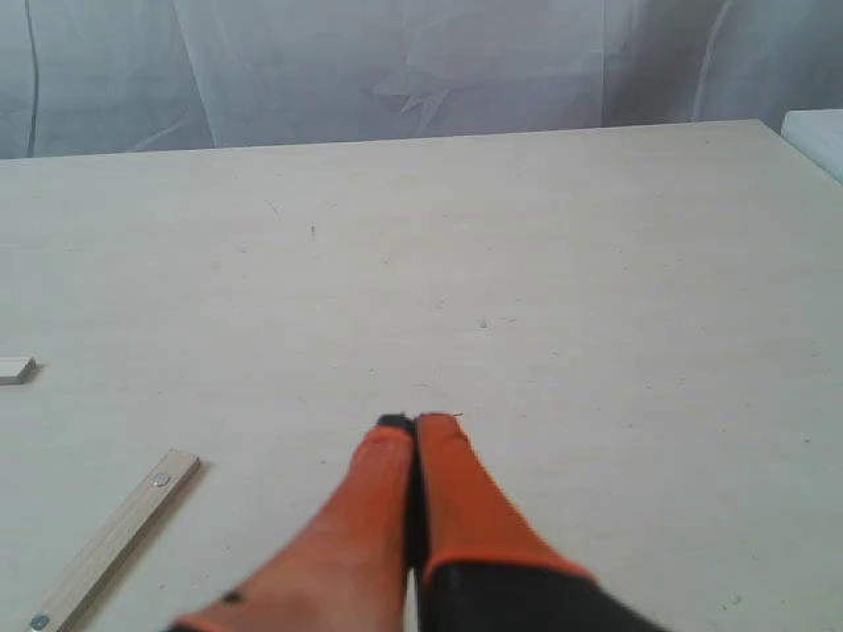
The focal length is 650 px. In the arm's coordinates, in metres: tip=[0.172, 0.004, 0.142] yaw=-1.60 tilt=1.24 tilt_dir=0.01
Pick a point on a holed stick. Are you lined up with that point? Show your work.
Holed stick: pixel (117, 541)
Where the gripper would land, going straight down: below the image
Error right in the image ≈ -0.152 m
Error up in the image ≈ 0.088 m
Image right, in the arm's axes = (cos(yaw), sin(yaw)) = (cos(-1.60), sin(-1.60)) = (-0.029, -1.000)
Image up, in the arm's axes = (-sin(yaw), cos(yaw)) = (1.000, -0.029)
Move = error right × image right + error up × image up = -0.152 × (-0.029, -1.000) + 0.088 × (1.000, -0.029) = (0.092, 0.149) m
Target = tip + move = (0.172, 0.004) + (0.092, 0.149) = (0.264, 0.153) m
Distance to move = √(0.092² + 0.149²) = 0.175 m
Lined up (within 0.02 m)? 0.175 ≥ 0.02, so no
